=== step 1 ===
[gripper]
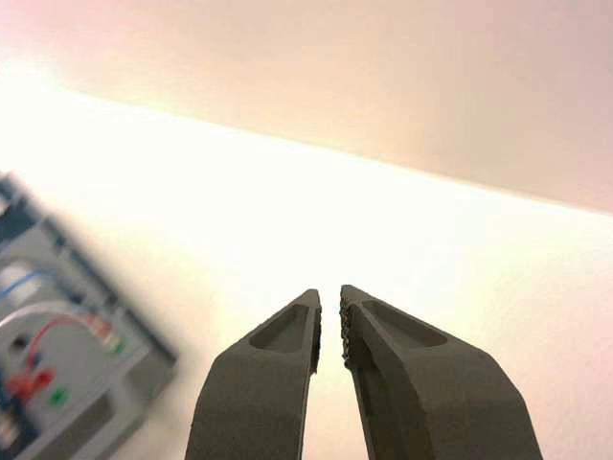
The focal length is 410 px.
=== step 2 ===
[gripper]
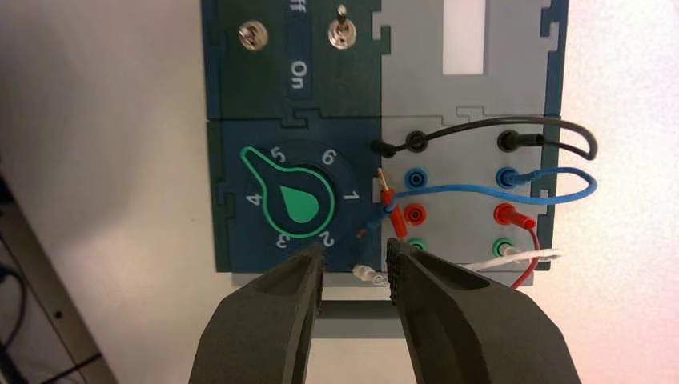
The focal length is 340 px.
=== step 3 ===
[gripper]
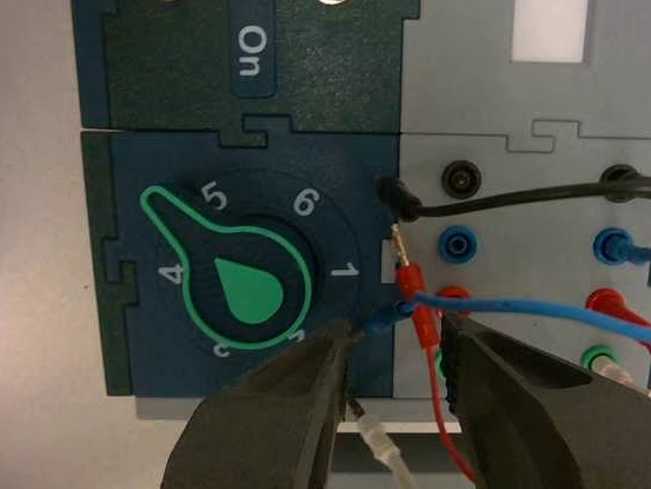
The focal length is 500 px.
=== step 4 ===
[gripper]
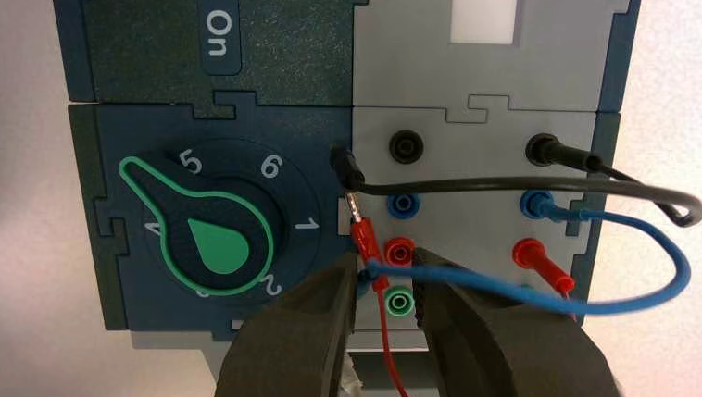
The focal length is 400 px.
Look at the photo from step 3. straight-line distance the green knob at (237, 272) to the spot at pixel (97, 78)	82 mm
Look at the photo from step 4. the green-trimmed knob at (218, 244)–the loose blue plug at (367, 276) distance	62 mm
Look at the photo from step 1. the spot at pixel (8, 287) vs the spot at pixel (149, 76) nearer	the spot at pixel (8, 287)
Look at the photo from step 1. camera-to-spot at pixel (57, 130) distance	651 mm
